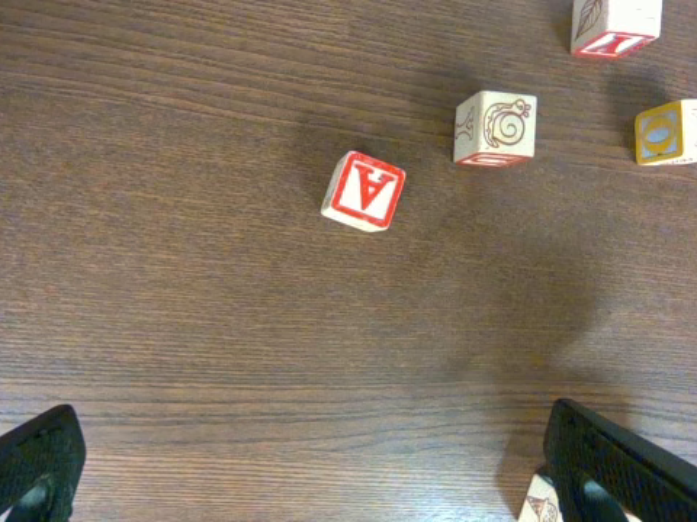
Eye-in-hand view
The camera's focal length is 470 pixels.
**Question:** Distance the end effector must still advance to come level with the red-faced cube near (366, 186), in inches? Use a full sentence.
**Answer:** To be level with the red-faced cube near (366, 186), the gripper must still advance 5.7 in.

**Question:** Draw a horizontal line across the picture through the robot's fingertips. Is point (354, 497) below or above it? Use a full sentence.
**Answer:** Point (354, 497) appears below the robot's fingertips in the picture.

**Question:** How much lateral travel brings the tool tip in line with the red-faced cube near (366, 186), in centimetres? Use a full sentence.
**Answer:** I need to move sideways to line up with the red-faced cube near (366, 186), and the move is 2.4 cm to the right.

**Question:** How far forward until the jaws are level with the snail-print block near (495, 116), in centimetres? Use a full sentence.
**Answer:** For the fingertips to be even with the snail-print block near (495, 116), the arm must advance 17.0 cm.

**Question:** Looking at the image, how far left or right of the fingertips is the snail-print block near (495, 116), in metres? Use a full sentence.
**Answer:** The lateral move that lines the hand up with the snail-print block near (495, 116) is 0.089 m to the right.

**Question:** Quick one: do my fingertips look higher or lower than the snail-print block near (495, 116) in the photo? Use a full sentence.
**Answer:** In the photo, the fingertips appear lower than the snail-print block near (495, 116).

